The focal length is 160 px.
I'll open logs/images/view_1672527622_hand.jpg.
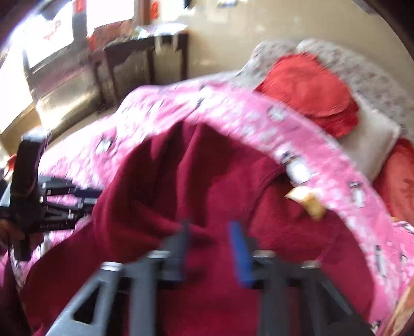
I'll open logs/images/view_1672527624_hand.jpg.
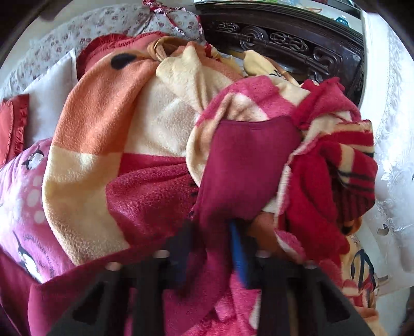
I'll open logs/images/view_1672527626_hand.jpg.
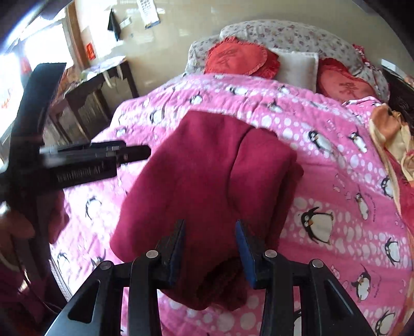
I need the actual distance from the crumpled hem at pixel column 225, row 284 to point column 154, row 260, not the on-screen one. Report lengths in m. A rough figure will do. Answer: That's roughly 0.07 meters.
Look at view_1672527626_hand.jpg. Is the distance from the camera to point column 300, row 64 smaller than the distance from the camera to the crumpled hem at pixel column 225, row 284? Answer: No
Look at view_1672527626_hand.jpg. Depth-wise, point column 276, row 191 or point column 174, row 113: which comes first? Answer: Point column 276, row 191 is closer to the camera.
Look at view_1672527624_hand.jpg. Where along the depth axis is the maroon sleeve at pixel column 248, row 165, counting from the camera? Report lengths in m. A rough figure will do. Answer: It's 0.11 meters away.
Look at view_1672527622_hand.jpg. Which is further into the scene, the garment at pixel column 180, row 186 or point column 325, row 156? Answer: That would be point column 325, row 156.
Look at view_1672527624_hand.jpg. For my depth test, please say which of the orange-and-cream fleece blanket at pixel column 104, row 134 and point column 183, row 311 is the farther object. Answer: The orange-and-cream fleece blanket at pixel column 104, row 134 is more distant.
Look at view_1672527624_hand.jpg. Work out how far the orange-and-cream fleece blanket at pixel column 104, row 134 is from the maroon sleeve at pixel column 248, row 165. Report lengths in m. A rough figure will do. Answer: That's roughly 0.13 meters.
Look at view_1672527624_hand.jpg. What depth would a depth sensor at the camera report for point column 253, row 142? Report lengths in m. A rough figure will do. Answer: Somewhere near 0.11 meters.
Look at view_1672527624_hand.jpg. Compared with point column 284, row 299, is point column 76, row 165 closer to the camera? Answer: No
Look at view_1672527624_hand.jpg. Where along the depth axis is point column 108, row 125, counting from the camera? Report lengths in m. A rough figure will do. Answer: The camera is 0.12 meters from point column 108, row 125.
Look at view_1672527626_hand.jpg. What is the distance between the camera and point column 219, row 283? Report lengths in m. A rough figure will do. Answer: 0.11 meters.
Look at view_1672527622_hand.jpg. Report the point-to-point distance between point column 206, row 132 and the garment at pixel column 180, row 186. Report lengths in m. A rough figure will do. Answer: About 0.07 meters, straight-line.
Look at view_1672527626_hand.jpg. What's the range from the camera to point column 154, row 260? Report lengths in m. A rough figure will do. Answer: About 0.07 meters from the camera.
